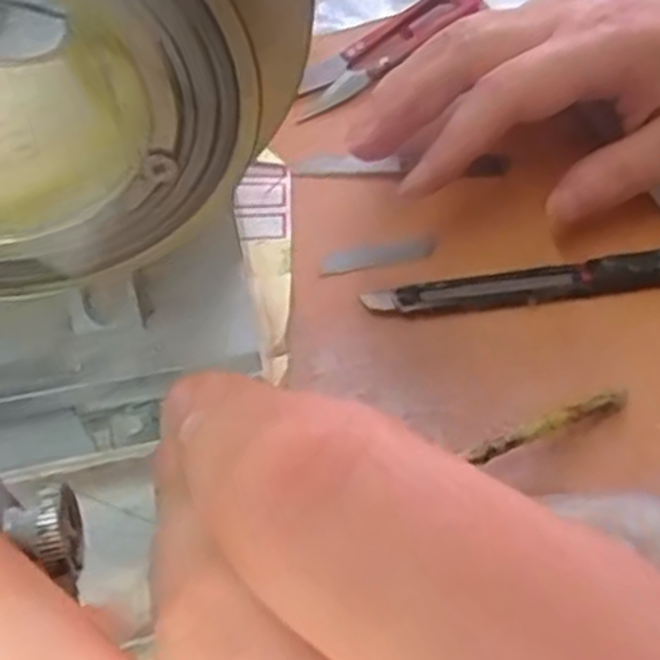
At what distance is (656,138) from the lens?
0.282m

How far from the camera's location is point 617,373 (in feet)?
0.889

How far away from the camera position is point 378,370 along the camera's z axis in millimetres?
274

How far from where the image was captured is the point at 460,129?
0.274m

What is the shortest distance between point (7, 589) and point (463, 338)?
8.23 inches

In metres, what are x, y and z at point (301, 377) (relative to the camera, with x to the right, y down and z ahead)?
(-0.009, 0.015, 0.275)

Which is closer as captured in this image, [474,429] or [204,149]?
[204,149]

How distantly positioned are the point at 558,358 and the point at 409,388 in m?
0.051

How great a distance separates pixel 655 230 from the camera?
0.300m

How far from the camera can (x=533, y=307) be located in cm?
28.5

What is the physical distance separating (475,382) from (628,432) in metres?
0.050

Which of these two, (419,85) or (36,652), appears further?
(419,85)

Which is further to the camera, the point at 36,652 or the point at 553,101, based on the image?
the point at 553,101

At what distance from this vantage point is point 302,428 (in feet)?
0.265

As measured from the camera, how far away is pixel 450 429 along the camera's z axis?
10.26 inches

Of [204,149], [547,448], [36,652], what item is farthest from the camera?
[547,448]

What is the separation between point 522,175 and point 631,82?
0.180ft

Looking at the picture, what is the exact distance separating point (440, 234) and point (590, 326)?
6.4 centimetres

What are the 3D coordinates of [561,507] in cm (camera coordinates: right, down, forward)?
(6.8, 5.2, 24.5)

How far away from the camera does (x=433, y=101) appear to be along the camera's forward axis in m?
0.284

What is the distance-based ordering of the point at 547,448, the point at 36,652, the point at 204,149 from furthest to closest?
the point at 547,448 → the point at 204,149 → the point at 36,652

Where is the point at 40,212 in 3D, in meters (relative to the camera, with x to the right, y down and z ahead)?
(-0.054, -0.022, 0.161)

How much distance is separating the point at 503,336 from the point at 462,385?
0.082 feet
